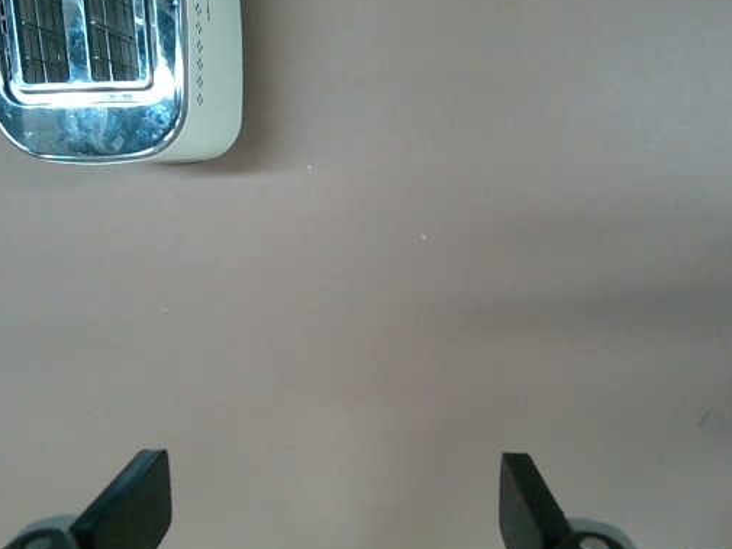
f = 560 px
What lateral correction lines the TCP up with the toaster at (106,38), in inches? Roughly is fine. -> Left: 8 in
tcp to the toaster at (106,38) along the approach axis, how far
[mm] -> 294 mm
